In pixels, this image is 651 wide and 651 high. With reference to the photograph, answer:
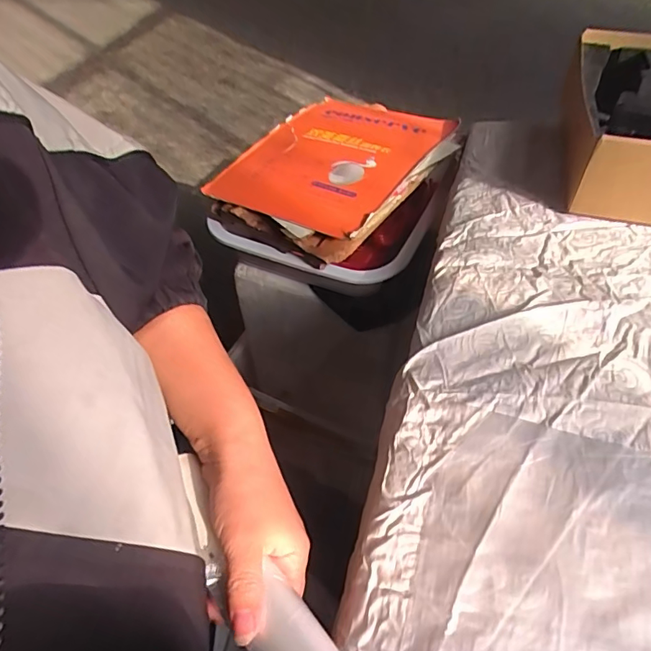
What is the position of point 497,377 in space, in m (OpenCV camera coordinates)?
(0.141, 0.043, 0.397)

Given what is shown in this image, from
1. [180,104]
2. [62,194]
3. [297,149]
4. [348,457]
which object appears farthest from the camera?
[180,104]

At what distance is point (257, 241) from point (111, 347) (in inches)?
16.34

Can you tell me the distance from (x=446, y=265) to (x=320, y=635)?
351 mm

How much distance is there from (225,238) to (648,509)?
0.530 meters

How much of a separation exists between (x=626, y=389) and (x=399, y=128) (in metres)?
0.493

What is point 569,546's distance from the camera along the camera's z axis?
1.030 ft

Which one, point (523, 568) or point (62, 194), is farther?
point (523, 568)

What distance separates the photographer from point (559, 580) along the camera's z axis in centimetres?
30.1

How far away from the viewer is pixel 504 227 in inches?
20.81

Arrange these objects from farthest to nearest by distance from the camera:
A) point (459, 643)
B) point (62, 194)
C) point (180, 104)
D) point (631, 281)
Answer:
point (180, 104) > point (631, 281) > point (459, 643) > point (62, 194)

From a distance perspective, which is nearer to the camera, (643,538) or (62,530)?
(62,530)

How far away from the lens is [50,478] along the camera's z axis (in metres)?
0.190

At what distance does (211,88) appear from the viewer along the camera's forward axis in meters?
2.032

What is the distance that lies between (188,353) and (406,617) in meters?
0.216

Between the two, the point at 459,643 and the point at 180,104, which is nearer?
the point at 459,643

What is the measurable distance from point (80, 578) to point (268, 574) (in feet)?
0.404

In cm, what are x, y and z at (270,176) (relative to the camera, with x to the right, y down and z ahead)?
(-7.3, -19.8, 64.3)

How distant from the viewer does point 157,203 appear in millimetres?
299

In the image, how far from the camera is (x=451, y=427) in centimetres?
37.1

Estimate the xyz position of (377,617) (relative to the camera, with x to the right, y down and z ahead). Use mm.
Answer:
(32, 178, 295)

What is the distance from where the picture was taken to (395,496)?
0.345 metres

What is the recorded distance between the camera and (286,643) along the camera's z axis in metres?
0.258
